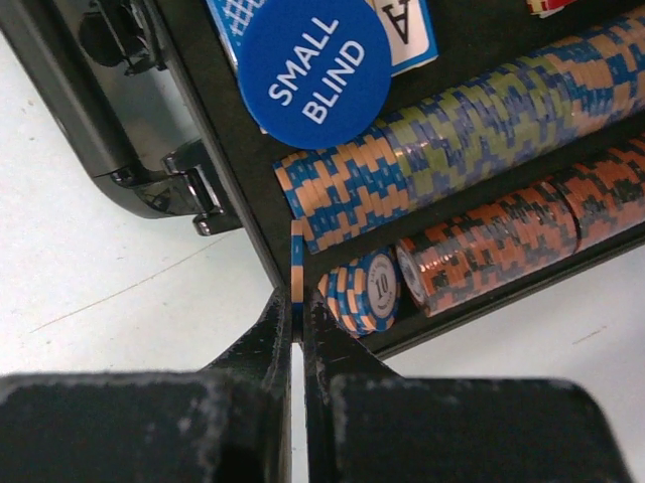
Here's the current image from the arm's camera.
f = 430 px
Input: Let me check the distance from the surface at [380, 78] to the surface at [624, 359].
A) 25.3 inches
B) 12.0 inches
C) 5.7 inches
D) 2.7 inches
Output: B)
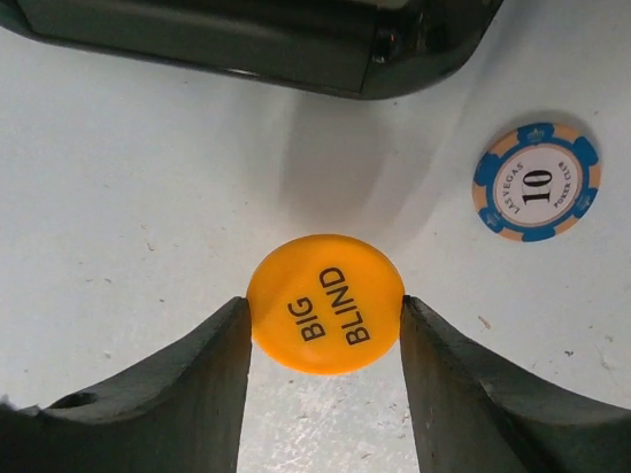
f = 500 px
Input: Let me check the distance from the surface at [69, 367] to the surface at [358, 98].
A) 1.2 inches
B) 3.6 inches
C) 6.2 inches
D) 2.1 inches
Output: C)
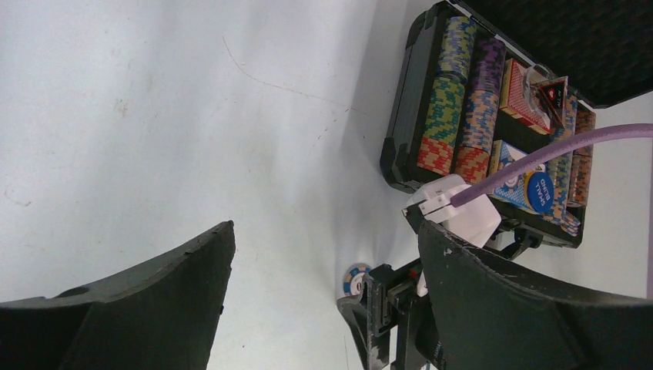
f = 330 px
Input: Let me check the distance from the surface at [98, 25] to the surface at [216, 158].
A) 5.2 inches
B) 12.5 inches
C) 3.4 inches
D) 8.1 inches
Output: A)
